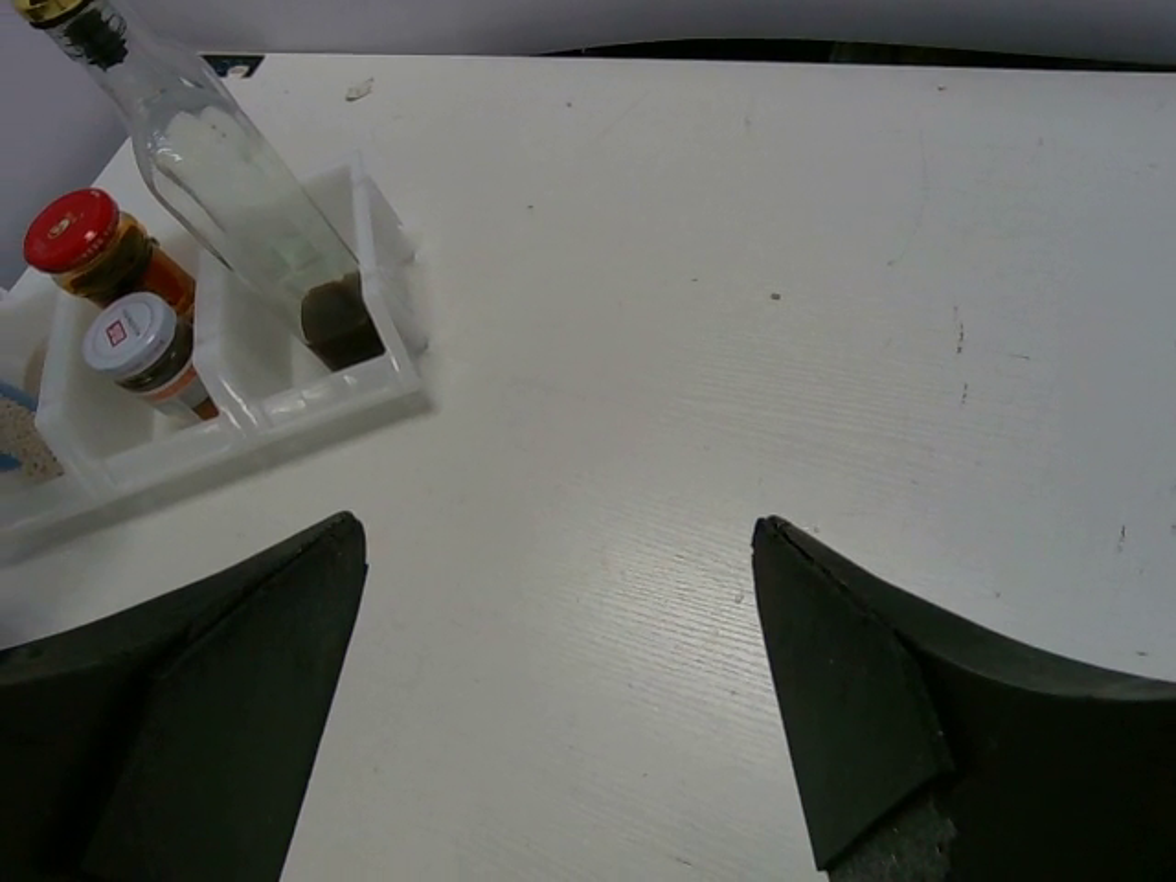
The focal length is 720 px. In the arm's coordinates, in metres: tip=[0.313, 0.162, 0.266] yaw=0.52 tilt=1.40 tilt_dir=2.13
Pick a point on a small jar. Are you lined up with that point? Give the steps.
Small jar: at (136, 344)
Spot straight below the gripper: (705, 720)
Offset right in the picture ≈ -0.328 m
Offset up in the picture ≈ 0.218 m
Picture right, in the arm's axes = (cos(yaw), sin(yaw)) = (cos(0.52), sin(0.52)) = (0.868, 0.497)
Picture up, in the arm's axes = (-sin(yaw), cos(yaw)) = (-0.497, 0.868)
Move = offset right × picture right + offset up × picture up = -0.328 × (0.868, 0.497) + 0.218 × (-0.497, 0.868) = (-0.393, 0.026) m
New position = tip + move = (0.313, 0.162) + (-0.393, 0.026) = (-0.080, 0.188) m
Distance to move = √((-0.393)² + 0.026²) = 0.394 m
Lined up (within 0.02 m)? 0.394 ≥ 0.02, so no
